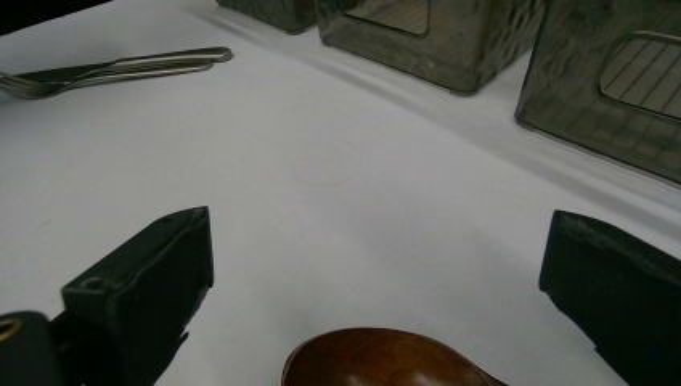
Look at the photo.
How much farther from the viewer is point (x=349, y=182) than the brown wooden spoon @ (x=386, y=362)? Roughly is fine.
0.08 meters.
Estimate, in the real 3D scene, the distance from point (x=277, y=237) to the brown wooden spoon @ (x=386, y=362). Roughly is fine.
0.08 meters.
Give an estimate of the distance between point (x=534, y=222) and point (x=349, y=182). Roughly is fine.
0.09 meters.
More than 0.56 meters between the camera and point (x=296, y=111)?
No.
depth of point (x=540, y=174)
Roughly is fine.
0.17 meters.
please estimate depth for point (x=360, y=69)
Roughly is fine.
0.26 meters.
